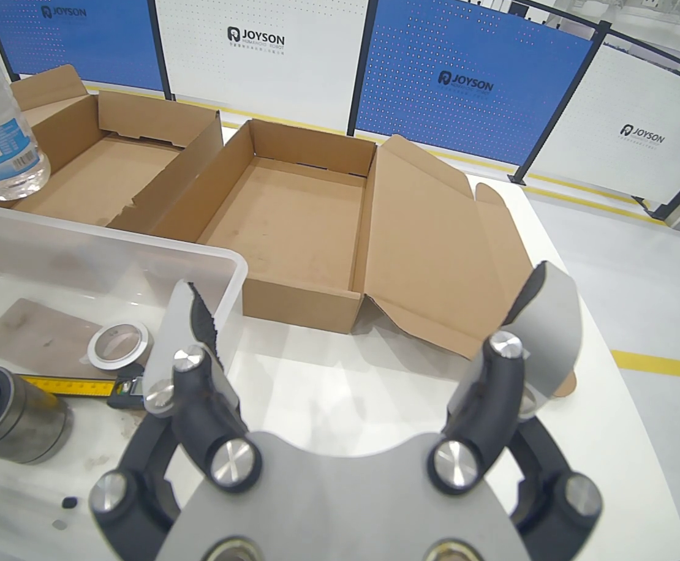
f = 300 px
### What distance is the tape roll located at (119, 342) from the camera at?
27.2 centimetres.

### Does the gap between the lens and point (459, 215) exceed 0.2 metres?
Yep.

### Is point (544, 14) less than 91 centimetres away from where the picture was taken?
Nope.

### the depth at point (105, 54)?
208.2 centimetres.

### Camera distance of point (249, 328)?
30.4 centimetres.

